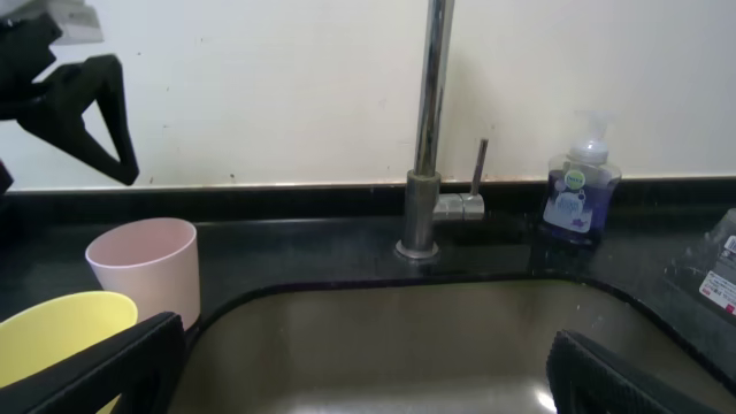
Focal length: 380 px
Copying the photo's arrangement of the faucet and the cup onto a shelf, which side would the faucet occupy, left or right?
Right
Would tapping the cup from the left move it closer to the middle of the image?
Yes
If a person looks straight into the lens, is the faucet on their right side relative to the soap bottle at (x=583, y=177)?
Yes
Does the soap bottle at (x=583, y=177) come before or after the image centre in a left-to-right scan?
After
If a level laser beam moves downward across the image from its top, which of the soap bottle at (x=583, y=177) or the cup does it cross first?
The soap bottle
